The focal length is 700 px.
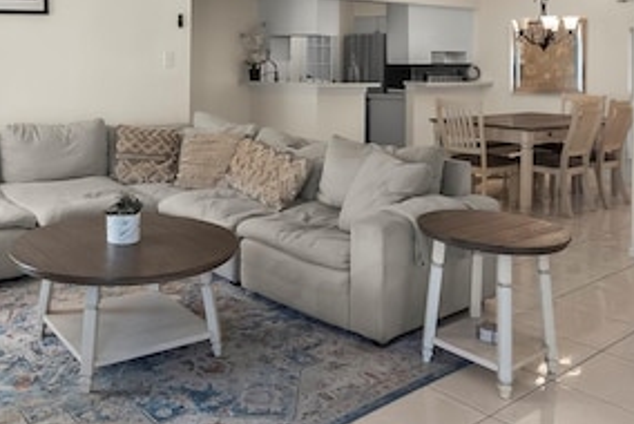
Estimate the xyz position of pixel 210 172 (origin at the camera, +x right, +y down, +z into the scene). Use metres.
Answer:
(-0.71, -0.27, 4.55)

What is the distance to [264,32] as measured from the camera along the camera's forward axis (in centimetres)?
735

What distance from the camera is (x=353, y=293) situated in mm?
3096

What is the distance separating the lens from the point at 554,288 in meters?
4.00

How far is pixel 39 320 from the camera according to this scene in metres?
3.14

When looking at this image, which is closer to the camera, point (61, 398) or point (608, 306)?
point (61, 398)

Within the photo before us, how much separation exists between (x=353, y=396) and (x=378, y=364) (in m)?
0.30

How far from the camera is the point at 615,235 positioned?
5226 millimetres

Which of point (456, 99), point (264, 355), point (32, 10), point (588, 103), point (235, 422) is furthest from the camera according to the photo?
point (456, 99)

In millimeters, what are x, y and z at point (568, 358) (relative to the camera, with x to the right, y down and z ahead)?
(1035, 597, 3054)

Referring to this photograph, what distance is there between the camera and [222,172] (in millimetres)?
4560

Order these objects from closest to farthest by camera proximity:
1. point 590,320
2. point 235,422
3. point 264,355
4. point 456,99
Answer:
point 235,422, point 264,355, point 590,320, point 456,99

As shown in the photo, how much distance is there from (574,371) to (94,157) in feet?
10.9

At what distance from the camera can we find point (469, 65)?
863 centimetres

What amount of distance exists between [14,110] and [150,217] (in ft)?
6.61

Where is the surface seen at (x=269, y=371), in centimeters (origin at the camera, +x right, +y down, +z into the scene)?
(-20, 62, 281)

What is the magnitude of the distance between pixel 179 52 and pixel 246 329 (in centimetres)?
304

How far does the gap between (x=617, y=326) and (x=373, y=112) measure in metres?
5.05

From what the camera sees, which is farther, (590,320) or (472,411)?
(590,320)

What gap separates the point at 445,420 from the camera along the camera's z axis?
2.50 metres

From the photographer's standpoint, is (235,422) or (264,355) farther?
(264,355)

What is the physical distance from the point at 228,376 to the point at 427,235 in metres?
0.96

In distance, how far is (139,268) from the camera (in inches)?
99.1
